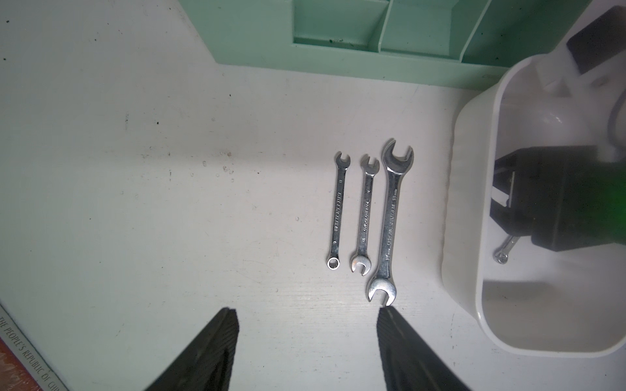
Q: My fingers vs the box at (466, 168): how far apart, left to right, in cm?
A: right 15.5 centimeters
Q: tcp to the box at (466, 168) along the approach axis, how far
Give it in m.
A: approximately 0.141 meters
